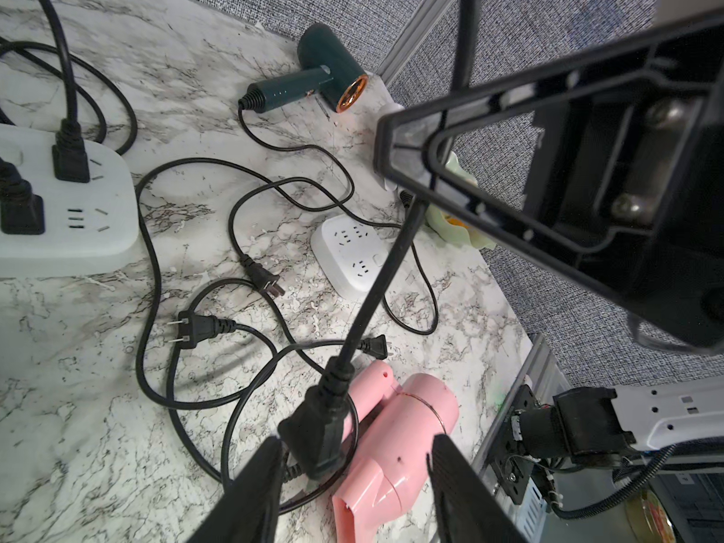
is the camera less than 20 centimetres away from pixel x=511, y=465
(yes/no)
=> no
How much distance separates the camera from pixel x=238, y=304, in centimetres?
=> 28 centimetres
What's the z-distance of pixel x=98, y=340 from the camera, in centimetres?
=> 20 centimetres
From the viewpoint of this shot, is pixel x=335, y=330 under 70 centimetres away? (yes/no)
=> yes
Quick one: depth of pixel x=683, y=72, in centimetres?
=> 7 centimetres
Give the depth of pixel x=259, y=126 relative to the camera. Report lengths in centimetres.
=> 40 centimetres
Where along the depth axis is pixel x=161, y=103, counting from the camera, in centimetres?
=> 31 centimetres
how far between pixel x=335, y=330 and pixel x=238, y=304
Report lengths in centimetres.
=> 11 centimetres
